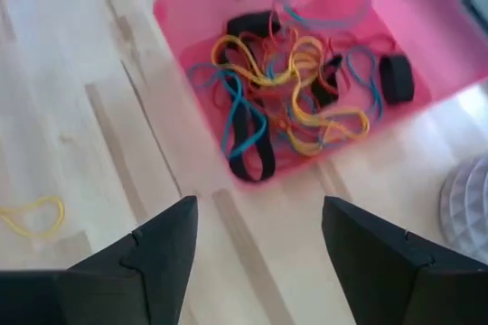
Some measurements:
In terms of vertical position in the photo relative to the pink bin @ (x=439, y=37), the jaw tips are further down.
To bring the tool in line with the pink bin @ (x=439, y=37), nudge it right.
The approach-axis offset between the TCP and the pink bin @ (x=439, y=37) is 10.4 inches.
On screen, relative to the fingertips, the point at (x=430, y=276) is lower.
